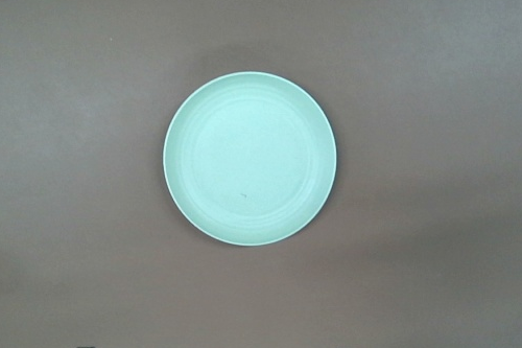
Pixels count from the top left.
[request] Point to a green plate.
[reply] (x=251, y=158)
